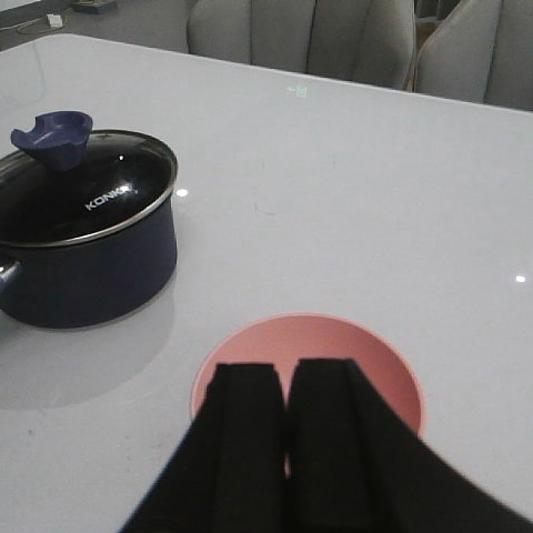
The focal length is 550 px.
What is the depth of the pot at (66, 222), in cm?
44.1
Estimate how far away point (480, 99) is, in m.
1.041
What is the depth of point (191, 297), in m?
0.472
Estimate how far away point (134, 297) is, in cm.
44.3
